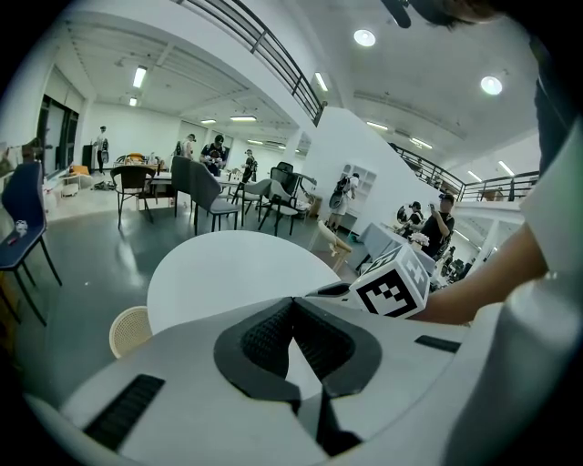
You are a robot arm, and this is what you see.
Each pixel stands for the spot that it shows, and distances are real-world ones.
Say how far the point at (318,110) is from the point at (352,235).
4.51 meters
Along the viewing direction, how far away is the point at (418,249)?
1.28 meters
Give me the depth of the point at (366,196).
3.75 meters
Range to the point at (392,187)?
3.45 meters
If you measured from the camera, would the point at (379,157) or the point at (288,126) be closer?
the point at (379,157)
